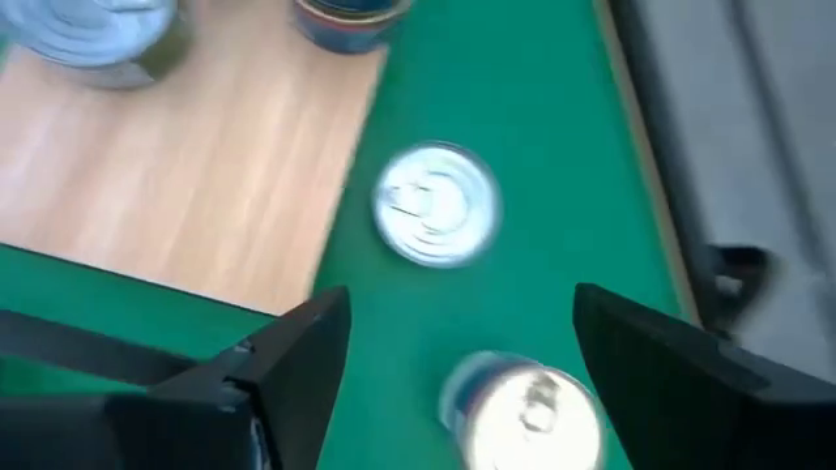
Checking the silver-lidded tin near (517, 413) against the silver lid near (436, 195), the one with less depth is the silver-lidded tin.
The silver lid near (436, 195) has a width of 0.087 m.
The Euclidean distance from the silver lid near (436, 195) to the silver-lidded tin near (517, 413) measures 0.146 m.
